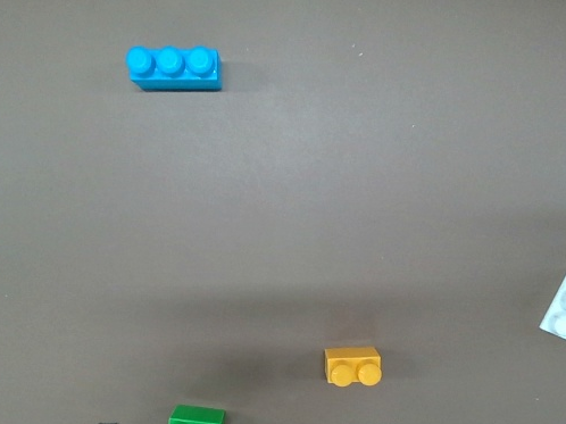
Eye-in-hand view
The real width of the blue brick at (166, 69) is roughly 1.7 inches.
At full length, the orange-yellow block at (348, 365) measures close to 2.5 inches.
Measured from the camera, the orange-yellow block at (348, 365) is 20.0 inches away.
The longest measurement of the blue brick at (166, 69) is around 3.7 inches.
